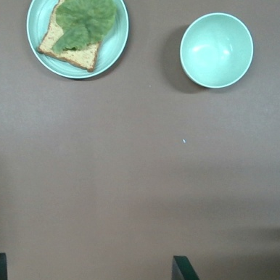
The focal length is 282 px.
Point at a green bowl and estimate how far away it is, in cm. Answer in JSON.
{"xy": [215, 50], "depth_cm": 56.1}
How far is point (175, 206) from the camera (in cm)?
60.6
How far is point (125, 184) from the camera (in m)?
0.602
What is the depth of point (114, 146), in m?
0.593
